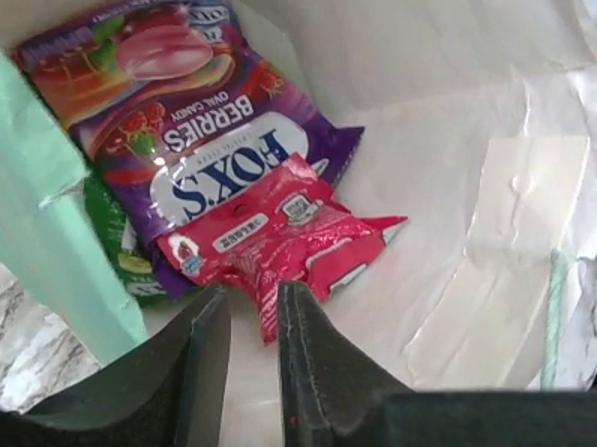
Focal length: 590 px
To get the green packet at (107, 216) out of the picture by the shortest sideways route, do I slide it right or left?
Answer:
Left
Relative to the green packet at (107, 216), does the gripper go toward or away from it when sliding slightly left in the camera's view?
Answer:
Toward
